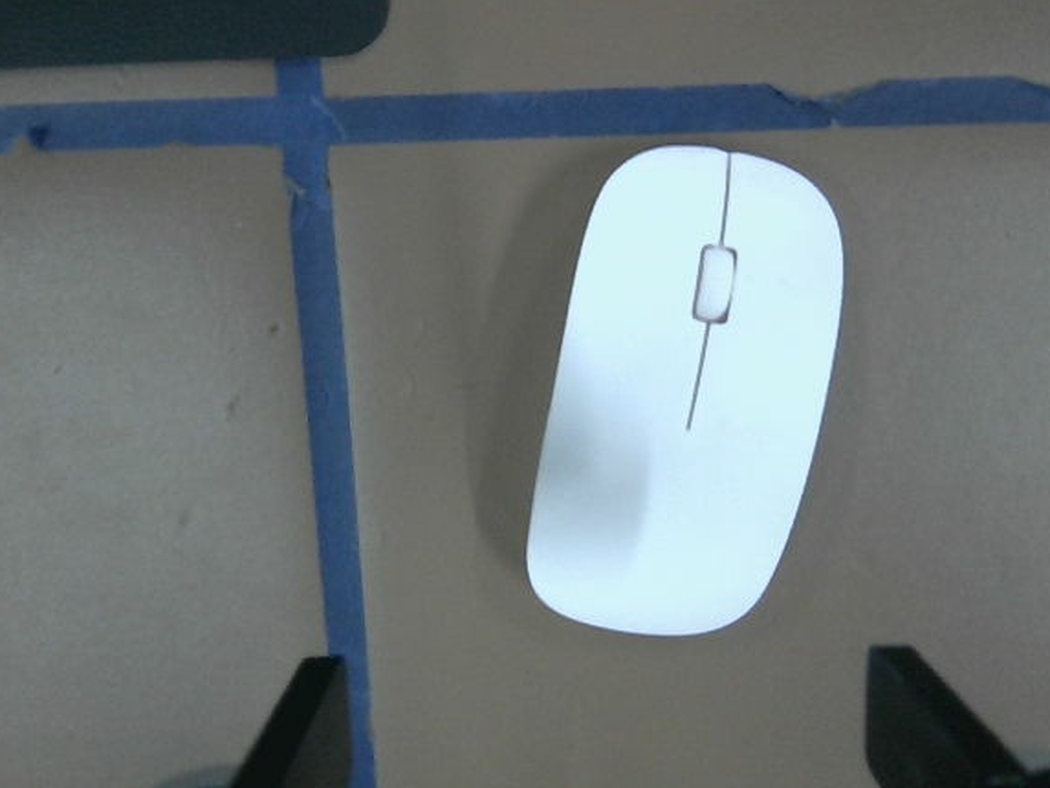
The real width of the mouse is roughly 57 millimeters.
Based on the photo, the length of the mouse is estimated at 110 millimeters.
